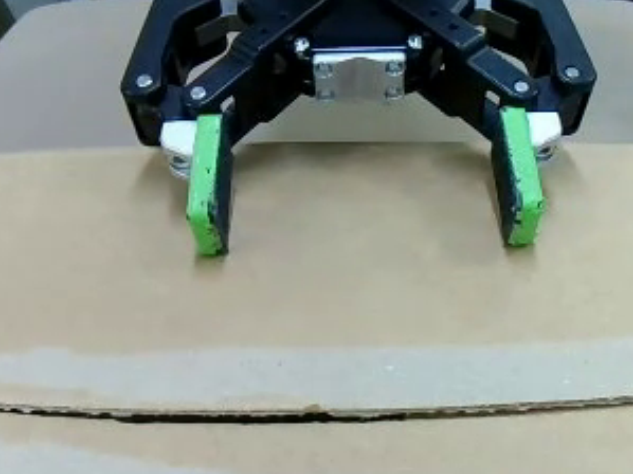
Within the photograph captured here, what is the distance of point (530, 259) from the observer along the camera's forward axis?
0.224m

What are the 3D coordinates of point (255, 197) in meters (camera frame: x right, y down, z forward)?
(-0.020, -0.013, 0.254)

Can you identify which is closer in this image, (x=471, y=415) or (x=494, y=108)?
(x=471, y=415)

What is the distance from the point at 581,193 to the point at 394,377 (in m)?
0.105

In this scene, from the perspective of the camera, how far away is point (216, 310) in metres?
0.213

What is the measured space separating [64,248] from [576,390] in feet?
0.522

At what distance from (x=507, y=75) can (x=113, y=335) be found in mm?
144

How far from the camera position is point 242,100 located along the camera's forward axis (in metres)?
0.248

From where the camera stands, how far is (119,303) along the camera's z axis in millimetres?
216

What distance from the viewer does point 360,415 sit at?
183 millimetres

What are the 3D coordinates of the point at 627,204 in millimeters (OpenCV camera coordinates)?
(104, -12, 243)

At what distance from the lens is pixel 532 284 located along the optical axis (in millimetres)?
215

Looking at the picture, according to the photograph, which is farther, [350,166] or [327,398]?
[350,166]

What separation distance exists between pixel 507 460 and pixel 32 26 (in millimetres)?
622

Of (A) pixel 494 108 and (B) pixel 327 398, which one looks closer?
(B) pixel 327 398

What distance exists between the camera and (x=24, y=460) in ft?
0.569

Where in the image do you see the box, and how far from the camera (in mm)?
[333,288], 218 mm

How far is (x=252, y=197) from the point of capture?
25.4 cm
